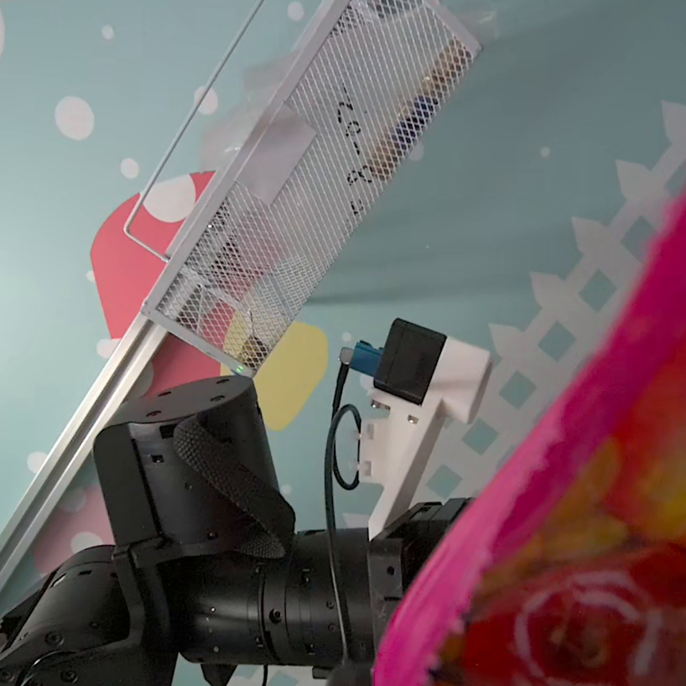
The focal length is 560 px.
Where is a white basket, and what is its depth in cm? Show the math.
Location: (386, 52)
Opposite edges: (171, 331), (439, 2)
Span in pixels = sqrt((439 - 171)**2 + (331 - 2)**2) = 424 px
Physical span ~ 24.5 cm
Depth = focal length * physical span / span in pixels = 560 * 24.5 / 424 = 32.4 cm
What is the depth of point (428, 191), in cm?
51.2
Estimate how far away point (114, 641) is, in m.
0.24
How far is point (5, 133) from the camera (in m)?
0.47
